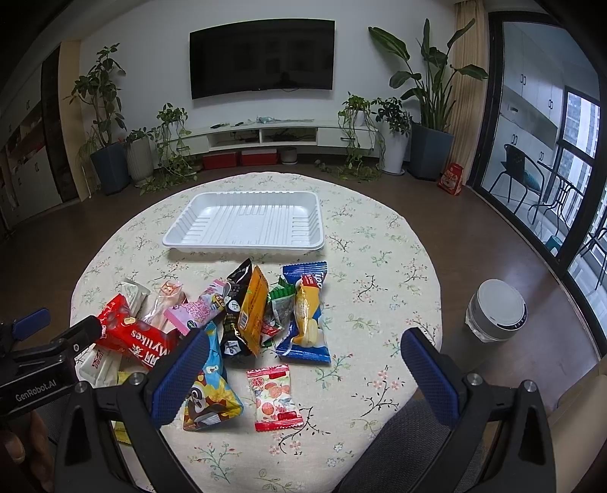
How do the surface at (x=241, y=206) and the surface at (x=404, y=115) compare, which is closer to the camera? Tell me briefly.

The surface at (x=241, y=206).

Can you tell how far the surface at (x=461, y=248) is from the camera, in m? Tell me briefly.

Its depth is about 1.24 m.

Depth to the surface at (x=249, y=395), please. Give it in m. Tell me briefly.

The surface at (x=249, y=395) sits about 0.20 m away.

